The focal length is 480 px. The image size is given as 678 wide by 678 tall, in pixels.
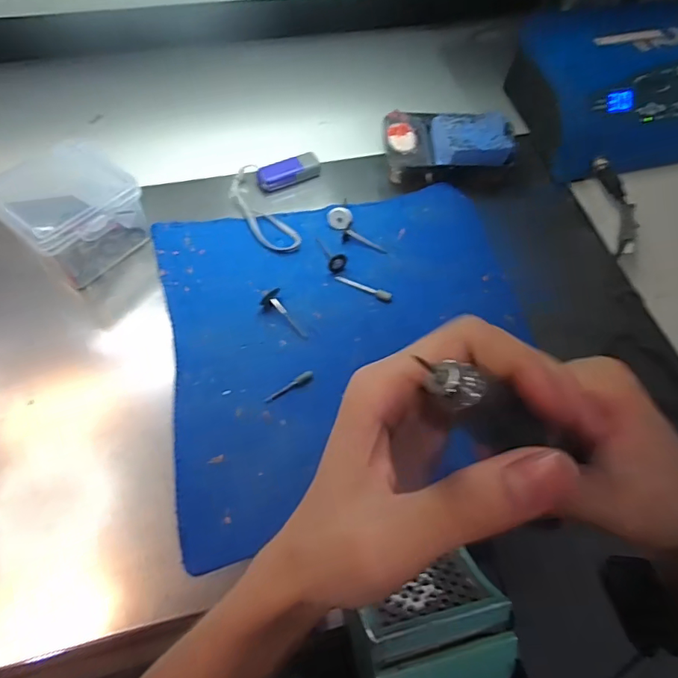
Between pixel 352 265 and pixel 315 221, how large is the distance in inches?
2.52

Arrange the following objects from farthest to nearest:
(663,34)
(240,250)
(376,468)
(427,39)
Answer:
1. (427,39)
2. (663,34)
3. (240,250)
4. (376,468)

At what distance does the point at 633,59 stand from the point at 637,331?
26.9cm

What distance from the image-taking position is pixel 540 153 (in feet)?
1.710

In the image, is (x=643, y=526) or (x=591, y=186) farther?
(x=591, y=186)

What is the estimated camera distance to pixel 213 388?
360 millimetres

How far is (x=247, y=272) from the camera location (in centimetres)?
41.3

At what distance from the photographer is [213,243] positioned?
0.425m

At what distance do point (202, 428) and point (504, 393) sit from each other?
0.773 ft

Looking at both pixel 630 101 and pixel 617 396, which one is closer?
pixel 617 396

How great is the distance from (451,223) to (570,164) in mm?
157

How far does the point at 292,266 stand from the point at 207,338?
0.319 feet

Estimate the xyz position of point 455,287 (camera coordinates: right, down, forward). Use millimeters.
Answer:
(102, -45, 419)

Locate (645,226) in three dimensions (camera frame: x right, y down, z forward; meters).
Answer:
(0.459, -0.168, 0.716)

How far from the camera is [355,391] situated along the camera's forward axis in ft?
0.613

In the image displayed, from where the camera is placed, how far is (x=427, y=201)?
1.514ft

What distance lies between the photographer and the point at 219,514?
0.320 m

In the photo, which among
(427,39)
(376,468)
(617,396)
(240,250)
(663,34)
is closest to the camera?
(376,468)

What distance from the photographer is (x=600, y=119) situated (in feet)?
1.549

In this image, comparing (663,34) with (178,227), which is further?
(663,34)

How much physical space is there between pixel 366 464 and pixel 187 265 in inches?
11.64

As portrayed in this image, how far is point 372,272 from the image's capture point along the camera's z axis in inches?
16.48

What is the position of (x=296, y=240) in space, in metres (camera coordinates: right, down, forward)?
(-0.039, -0.089, 0.429)
